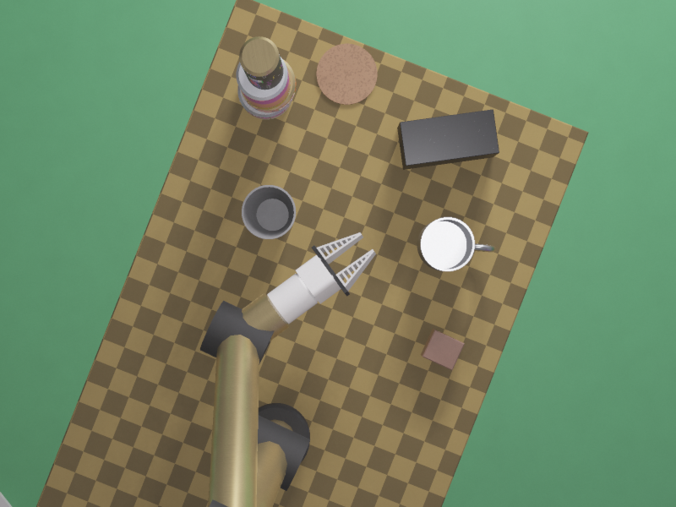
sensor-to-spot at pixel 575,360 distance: 8.6 ft
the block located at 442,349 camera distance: 6.2 ft
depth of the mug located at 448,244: 6.4 ft
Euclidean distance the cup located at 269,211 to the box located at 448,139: 1.0 ft
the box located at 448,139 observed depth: 6.1 ft
